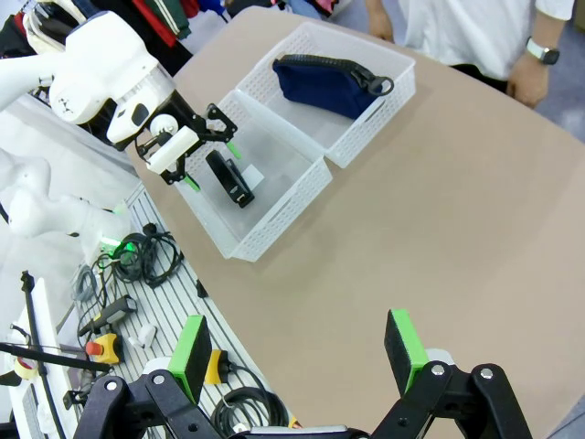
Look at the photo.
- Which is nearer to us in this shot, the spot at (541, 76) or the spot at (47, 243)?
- The spot at (541, 76) is the nearer one.
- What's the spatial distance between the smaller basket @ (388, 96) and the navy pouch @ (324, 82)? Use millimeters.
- Close to 119 millimeters.
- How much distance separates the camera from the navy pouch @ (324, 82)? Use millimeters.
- Its depth is about 529 millimeters.
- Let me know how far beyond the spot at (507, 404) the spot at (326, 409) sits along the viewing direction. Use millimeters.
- by 341 millimeters
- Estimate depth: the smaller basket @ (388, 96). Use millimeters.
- About 468 millimeters.
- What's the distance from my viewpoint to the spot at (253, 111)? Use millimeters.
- Approximately 639 millimeters.
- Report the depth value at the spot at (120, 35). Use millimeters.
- Estimated at 352 millimeters.
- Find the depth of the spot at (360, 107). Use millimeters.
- That's 521 millimeters.
